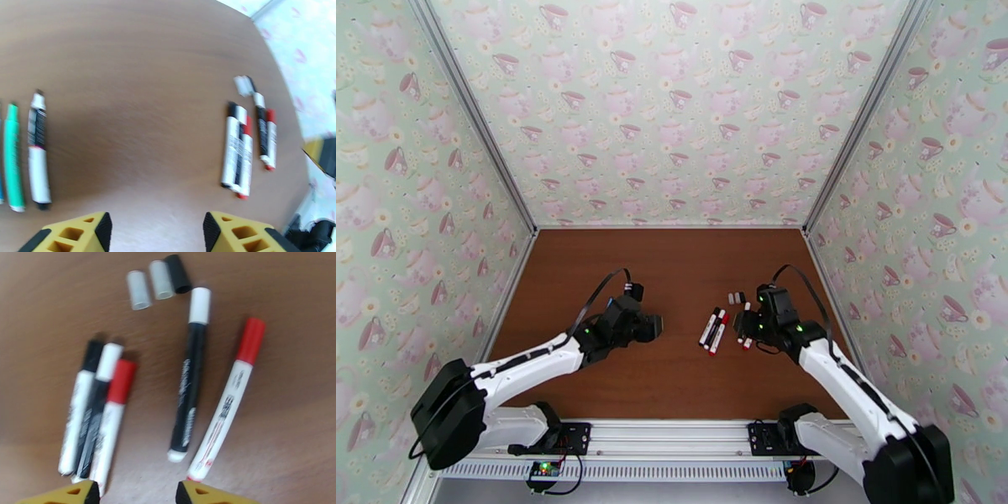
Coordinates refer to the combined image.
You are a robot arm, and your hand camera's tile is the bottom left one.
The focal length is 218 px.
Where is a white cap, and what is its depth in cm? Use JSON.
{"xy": [110, 356], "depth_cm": 18.9}
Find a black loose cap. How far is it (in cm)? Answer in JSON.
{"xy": [178, 279], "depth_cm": 17.2}
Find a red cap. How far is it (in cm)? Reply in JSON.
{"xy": [121, 379], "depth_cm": 18.5}
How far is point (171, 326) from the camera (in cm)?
18.6
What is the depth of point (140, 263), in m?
0.197
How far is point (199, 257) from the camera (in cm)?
17.9
